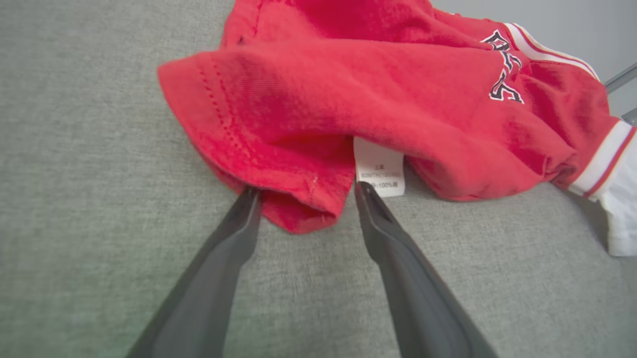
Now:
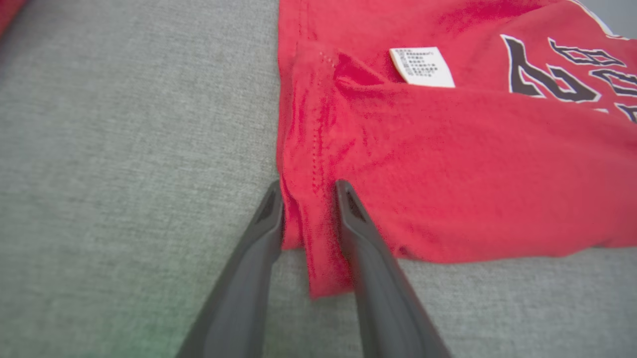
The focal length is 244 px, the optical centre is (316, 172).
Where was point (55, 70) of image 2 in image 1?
out of view
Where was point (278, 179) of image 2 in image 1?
moved
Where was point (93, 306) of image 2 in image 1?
out of view
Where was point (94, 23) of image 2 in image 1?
out of view
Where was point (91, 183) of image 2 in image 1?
out of view
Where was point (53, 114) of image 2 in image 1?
out of view
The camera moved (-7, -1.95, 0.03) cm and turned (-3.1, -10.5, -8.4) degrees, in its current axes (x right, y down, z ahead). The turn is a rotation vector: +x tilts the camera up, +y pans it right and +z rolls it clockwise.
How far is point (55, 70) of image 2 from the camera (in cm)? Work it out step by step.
Same point in image 1: out of view, so can't triangulate
Depth ≈ 9.8 cm
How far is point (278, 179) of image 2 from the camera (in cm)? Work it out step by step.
Same point in image 1: it moved, so can't triangulate
Depth ≈ 10.1 cm
